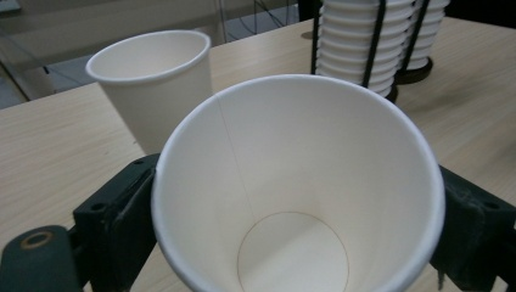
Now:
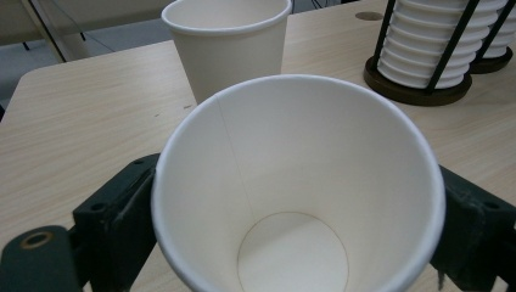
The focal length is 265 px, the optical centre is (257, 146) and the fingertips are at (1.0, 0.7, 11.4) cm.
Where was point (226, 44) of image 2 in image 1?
[158, 89]
